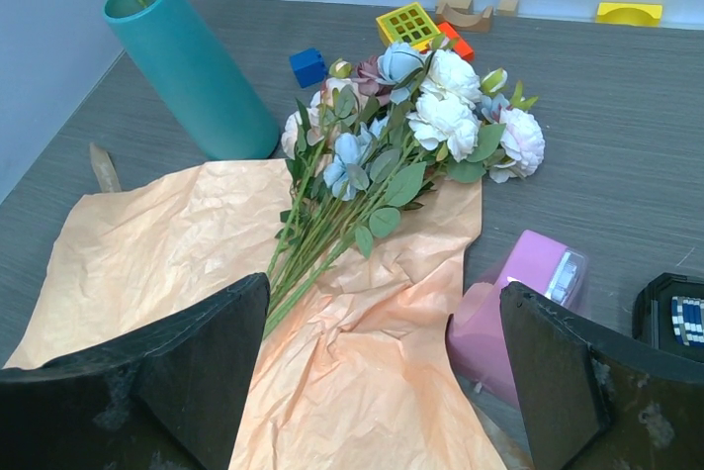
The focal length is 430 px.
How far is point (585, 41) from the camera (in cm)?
55.1
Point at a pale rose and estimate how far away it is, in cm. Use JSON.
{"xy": [444, 121], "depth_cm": 40.8}
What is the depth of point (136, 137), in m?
0.62
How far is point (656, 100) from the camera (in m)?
0.49
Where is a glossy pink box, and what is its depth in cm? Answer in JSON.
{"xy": [543, 264], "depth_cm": 22.3}
